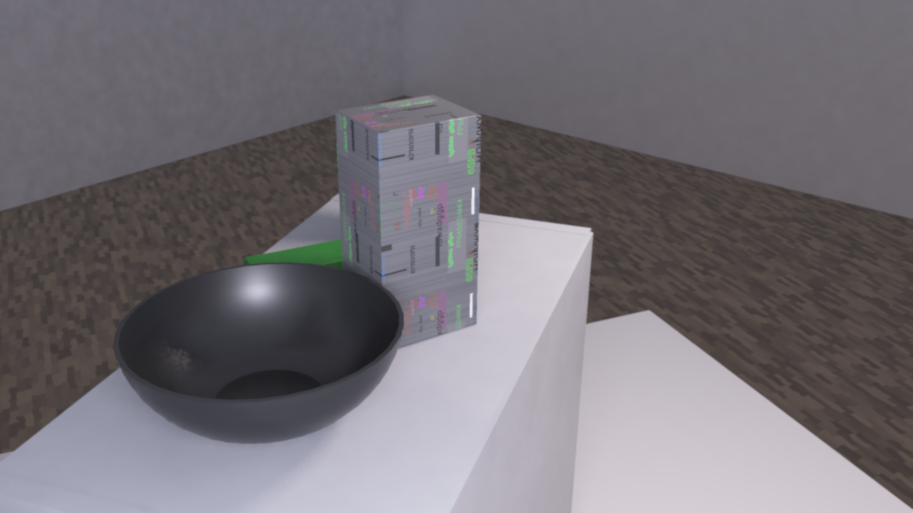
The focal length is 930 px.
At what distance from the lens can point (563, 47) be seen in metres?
4.591

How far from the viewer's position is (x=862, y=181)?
384.5 cm

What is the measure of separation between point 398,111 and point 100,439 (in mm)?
287

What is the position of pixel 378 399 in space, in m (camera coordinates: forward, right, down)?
(0.610, -0.052, 0.094)

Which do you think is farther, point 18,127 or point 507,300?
point 18,127

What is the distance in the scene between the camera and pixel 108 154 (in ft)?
13.289

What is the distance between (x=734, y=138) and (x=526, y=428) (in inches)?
146.74

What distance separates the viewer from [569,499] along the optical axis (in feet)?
3.200

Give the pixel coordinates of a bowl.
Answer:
(259, 349)

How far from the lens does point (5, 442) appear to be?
7.725 feet

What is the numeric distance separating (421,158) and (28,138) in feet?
11.813

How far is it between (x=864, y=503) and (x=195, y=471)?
946mm

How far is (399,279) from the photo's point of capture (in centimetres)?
64.6

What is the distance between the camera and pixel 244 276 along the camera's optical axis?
0.653 meters

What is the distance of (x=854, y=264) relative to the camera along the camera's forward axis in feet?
11.029

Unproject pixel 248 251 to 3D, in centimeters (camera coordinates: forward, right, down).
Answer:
(341.6, -76.8, -1.7)

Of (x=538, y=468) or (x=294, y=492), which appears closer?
(x=294, y=492)

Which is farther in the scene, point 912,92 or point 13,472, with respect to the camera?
point 912,92
